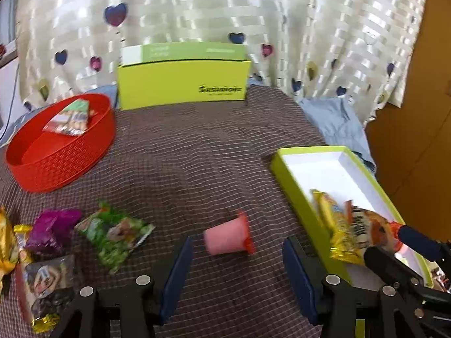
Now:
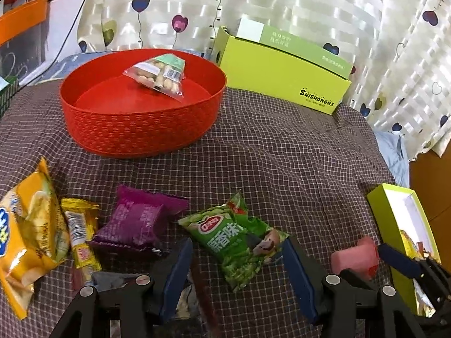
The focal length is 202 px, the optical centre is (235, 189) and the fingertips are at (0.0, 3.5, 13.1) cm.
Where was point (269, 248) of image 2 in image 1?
[121, 233]
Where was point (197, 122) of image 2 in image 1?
[86, 151]
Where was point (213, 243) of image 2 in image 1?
[88, 237]
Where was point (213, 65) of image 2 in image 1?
[106, 97]
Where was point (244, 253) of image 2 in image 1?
[105, 241]
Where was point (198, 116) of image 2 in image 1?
[83, 147]
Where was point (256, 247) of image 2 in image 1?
[109, 234]
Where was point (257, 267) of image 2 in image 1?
[124, 251]
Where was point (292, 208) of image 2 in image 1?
[167, 199]
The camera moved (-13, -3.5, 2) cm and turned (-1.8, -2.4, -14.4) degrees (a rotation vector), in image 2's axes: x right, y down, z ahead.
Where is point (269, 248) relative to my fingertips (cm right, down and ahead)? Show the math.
Same point in image 1: (121, 233)
Lens distortion: too large to triangulate
Estimated depth ≈ 14.5 cm
Right of the camera ≈ 2.5 cm
Down from the camera ≈ 4.4 cm
Offset = (right, down, depth) - fingertips = (2.5, 4.4, 14.5) - (0.0, 3.5, 13.1) = (2.5, 0.9, 1.4) cm
Between the fingers? maybe
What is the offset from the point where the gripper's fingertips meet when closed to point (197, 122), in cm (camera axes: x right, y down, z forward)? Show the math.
Same point in image 1: (86, 151)
Lens distortion: too large to triangulate
Estimated depth ≈ 19.2 cm
Right of the camera ≈ -3.8 cm
Down from the camera ≈ -6.6 cm
Offset = (right, down, depth) - fingertips = (-3.8, -6.6, 19.2) - (0.0, 3.5, 13.1) = (-3.8, -10.1, 6.1) cm
Between the fingers? no
